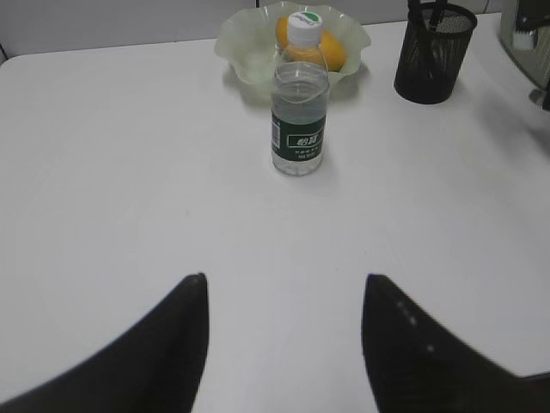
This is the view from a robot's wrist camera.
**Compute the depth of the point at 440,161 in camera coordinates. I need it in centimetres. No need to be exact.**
49 centimetres

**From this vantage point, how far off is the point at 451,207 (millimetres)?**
448 millimetres

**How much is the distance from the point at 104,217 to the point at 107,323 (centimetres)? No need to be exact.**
12 centimetres

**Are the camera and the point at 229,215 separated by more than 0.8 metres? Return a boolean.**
false

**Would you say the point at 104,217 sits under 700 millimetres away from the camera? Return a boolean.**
true

